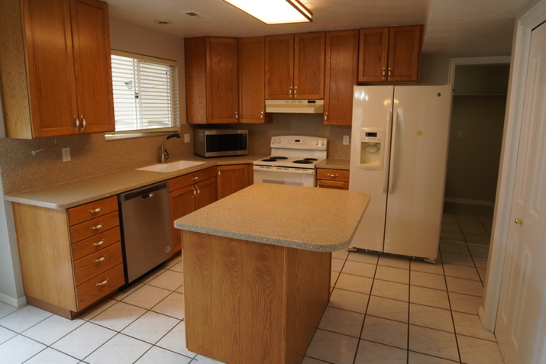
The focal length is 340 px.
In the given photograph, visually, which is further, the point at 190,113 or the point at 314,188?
the point at 190,113

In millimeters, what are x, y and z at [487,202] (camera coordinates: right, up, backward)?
(3342, -309, -5362)

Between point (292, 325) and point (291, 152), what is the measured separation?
2805 millimetres

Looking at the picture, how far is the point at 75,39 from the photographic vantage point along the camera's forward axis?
97.7 inches

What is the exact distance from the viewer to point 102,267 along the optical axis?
2.57 m

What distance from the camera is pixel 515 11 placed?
2054mm

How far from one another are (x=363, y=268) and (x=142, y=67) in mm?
3090

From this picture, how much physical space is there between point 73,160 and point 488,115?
549cm

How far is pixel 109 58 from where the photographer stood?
111 inches

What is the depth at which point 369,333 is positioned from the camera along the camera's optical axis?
7.73 ft

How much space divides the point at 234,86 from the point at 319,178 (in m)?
1.58

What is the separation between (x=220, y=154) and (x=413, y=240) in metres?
2.41

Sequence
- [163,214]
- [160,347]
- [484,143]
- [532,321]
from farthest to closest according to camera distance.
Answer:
[484,143], [163,214], [160,347], [532,321]

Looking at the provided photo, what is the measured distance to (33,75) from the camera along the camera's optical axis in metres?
2.21

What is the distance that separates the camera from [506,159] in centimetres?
215

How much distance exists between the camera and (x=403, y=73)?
11.6ft

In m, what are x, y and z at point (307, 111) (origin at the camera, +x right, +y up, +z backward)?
(0.40, 0.83, -3.94)

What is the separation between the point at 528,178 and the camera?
1883 millimetres

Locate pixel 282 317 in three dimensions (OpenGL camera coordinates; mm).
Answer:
(43, -684, -1745)

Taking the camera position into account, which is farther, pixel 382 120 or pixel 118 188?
pixel 382 120

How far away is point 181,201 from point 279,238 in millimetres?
2043

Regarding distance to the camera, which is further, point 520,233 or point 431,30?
point 431,30

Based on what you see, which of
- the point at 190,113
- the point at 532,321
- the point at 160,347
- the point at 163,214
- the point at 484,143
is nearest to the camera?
the point at 532,321
